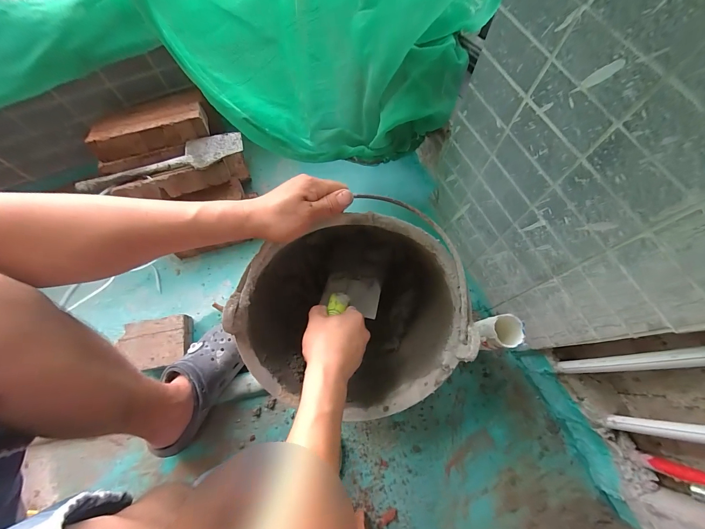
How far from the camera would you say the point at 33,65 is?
540mm

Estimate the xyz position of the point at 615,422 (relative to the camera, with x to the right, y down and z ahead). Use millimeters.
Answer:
(412, 248, 471)

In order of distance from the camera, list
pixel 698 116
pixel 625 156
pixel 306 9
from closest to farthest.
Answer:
pixel 698 116, pixel 625 156, pixel 306 9

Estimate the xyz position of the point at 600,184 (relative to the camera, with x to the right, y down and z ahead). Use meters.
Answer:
(0.271, -0.087, 0.330)

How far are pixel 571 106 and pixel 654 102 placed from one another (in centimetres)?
7.7

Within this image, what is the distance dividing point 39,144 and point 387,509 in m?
1.046

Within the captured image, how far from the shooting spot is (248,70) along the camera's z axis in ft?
1.516

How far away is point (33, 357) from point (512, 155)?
57.3cm

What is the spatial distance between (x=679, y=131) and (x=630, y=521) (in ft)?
2.101

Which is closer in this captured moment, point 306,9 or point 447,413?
point 306,9

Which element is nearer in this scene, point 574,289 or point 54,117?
point 574,289

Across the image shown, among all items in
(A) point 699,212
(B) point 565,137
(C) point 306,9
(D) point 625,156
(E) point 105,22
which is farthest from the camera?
(E) point 105,22

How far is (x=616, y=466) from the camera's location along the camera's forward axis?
499 millimetres

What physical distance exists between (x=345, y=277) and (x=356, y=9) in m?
0.533

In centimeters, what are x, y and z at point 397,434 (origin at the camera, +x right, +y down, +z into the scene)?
(9.1, 33.7, 59.8)

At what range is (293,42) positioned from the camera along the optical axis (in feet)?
1.582

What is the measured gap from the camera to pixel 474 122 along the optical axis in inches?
18.62

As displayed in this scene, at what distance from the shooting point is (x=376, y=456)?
580 mm

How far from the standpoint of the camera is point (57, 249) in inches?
10.75

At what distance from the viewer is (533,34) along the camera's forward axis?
0.334 m

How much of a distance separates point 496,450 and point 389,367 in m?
0.297

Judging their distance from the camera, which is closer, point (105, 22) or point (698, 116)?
point (698, 116)

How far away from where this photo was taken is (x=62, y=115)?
2.105ft
